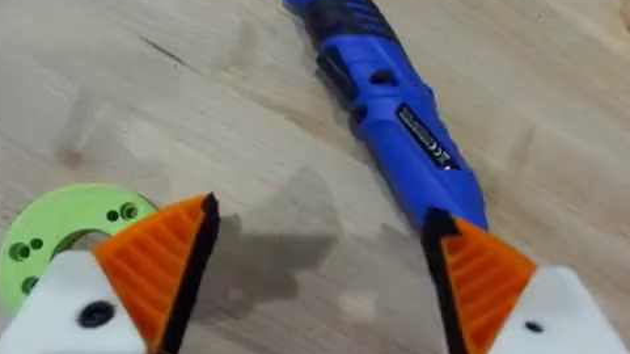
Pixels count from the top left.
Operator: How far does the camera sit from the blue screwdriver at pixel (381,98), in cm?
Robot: Approx. 28.5 cm
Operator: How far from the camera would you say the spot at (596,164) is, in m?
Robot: Approx. 0.355 m
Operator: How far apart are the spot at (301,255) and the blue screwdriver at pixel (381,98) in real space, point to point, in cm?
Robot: Approx. 10.7 cm
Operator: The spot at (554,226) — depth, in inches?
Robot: Approx. 13.4 in
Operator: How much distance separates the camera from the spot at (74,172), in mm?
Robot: Approx. 278 mm
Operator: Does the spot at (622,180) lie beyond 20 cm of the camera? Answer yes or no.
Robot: Yes
